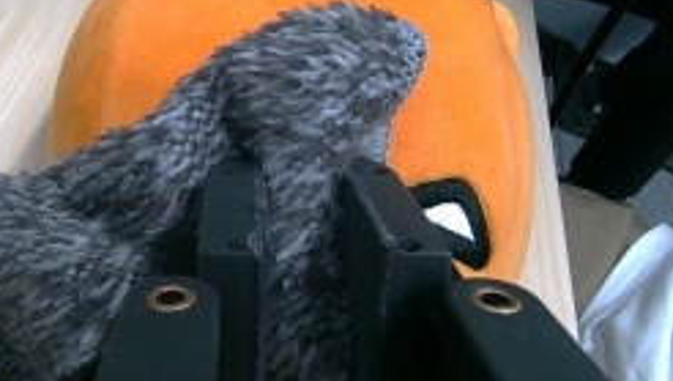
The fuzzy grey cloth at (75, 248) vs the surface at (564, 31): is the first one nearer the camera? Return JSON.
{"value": true}

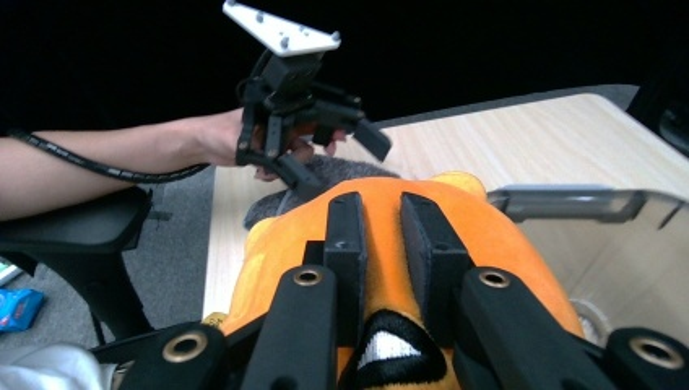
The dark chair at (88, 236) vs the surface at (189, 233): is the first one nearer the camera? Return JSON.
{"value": true}

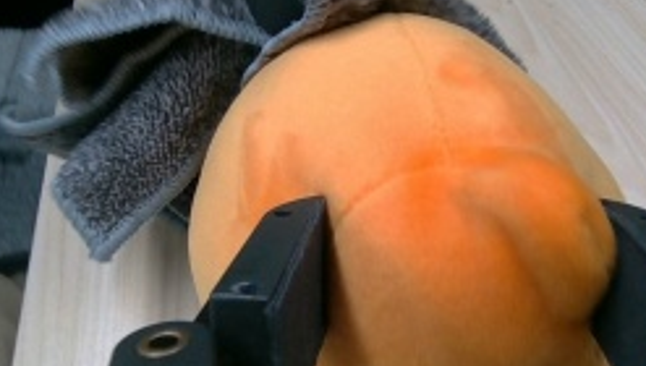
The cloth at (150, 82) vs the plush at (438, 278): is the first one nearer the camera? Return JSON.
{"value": false}

